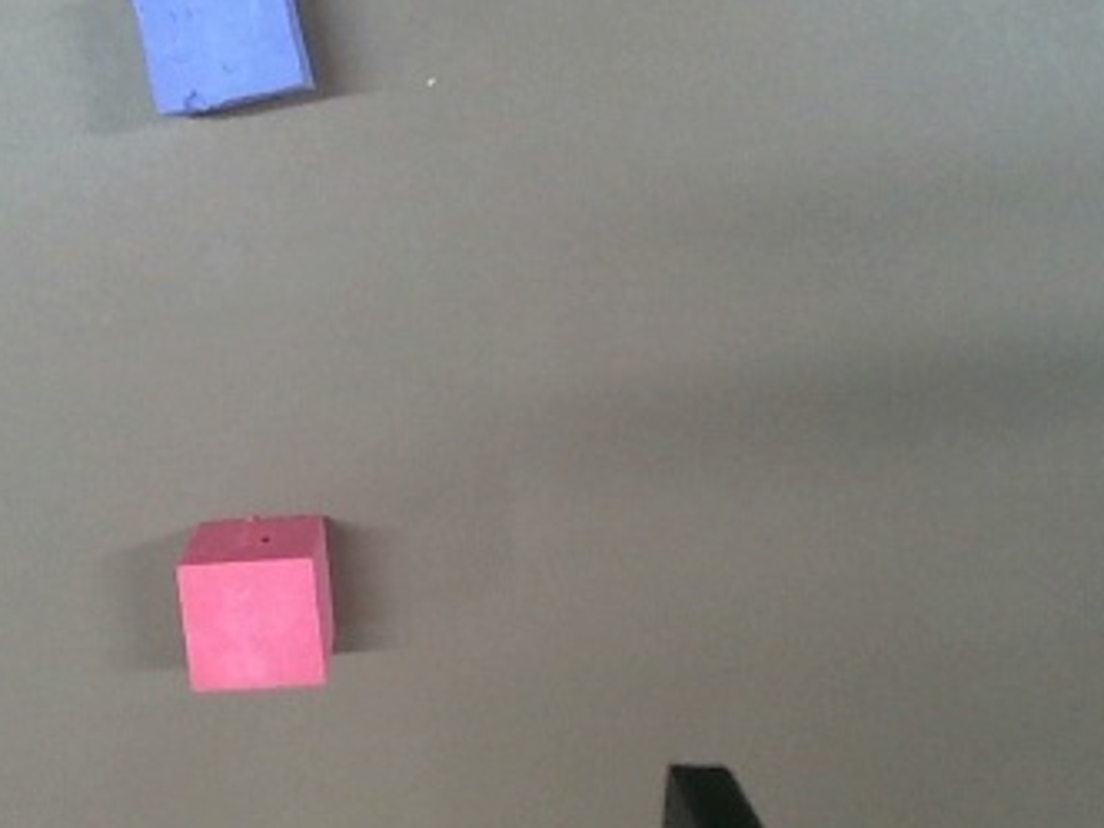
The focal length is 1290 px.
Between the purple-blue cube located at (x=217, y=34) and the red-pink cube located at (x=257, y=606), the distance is 9.5 inches.
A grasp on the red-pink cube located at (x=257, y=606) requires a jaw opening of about 2.6 inches.
